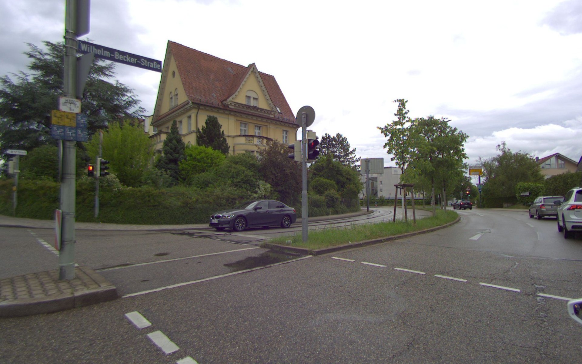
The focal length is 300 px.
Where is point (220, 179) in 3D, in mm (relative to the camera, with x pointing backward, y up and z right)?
(-21483, 338, -5241)

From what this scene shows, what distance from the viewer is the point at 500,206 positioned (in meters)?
41.1

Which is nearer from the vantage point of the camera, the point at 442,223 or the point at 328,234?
the point at 328,234

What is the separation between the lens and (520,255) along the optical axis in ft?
21.8

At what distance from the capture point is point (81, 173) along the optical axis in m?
15.0

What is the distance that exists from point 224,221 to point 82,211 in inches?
291

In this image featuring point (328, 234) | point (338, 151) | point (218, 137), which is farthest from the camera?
point (338, 151)

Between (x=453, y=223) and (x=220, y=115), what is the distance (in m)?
24.0

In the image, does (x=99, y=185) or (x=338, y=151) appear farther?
(x=338, y=151)

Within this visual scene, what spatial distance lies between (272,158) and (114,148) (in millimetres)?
10408

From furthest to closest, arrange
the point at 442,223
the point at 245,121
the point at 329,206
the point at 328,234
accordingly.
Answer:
the point at 245,121 → the point at 329,206 → the point at 442,223 → the point at 328,234

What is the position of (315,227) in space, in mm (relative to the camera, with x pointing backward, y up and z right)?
(-8981, -1245, 672)

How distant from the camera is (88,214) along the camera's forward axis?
14.5 meters

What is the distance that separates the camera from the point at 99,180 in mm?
14945

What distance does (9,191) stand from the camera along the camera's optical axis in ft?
50.6

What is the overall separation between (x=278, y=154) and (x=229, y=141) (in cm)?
1093

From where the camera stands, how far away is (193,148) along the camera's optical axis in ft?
76.7

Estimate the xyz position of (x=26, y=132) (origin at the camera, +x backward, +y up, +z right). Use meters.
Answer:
(-24.55, 4.13, -21.93)

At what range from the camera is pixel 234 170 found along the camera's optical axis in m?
21.3

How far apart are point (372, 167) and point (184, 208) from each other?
30253 millimetres

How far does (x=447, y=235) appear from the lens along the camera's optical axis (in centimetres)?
1029

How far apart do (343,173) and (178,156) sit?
22822 millimetres

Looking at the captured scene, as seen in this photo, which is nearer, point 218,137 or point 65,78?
point 65,78
